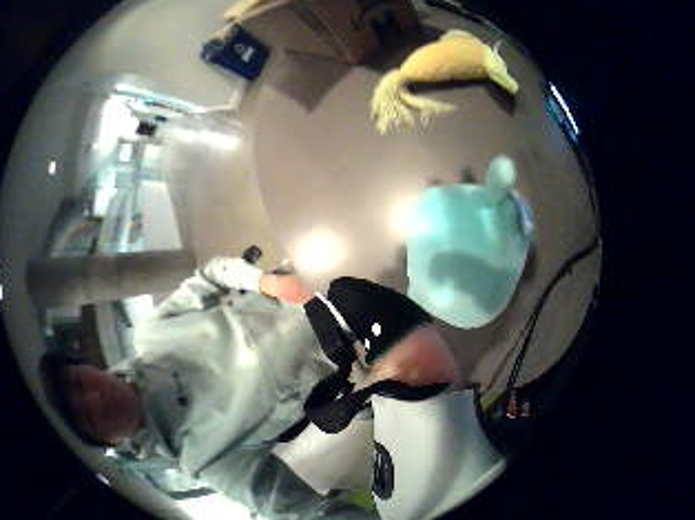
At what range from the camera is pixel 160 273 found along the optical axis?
1.587 m

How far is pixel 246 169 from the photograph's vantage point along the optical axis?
1389mm

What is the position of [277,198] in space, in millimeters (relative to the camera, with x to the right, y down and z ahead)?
(-116, -107, 265)

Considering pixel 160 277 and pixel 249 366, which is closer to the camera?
pixel 249 366

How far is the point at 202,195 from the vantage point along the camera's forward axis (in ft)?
5.929

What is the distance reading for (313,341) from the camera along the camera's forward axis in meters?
0.419

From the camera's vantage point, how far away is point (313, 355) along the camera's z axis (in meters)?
0.401

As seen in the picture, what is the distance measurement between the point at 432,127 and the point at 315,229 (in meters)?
0.206

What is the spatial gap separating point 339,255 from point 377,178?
0.363ft

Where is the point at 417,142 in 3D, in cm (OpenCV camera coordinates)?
(8.9, -13.5, 17.4)

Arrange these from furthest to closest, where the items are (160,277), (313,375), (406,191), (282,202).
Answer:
1. (160,277)
2. (313,375)
3. (282,202)
4. (406,191)

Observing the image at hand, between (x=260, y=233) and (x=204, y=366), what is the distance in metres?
1.348

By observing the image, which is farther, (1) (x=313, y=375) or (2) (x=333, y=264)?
(1) (x=313, y=375)

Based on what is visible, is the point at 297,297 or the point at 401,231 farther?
the point at 297,297

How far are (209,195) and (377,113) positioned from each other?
2528 millimetres

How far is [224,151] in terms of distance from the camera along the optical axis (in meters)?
1.509

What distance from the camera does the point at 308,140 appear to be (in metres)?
0.227

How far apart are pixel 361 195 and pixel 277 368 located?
382mm

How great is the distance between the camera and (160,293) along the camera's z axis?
5.163 feet

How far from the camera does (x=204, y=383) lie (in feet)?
0.721

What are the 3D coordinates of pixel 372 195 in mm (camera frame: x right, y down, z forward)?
(33, -78, 204)

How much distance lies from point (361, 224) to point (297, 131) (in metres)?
0.196

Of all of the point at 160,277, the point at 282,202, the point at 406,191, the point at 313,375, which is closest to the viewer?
the point at 406,191
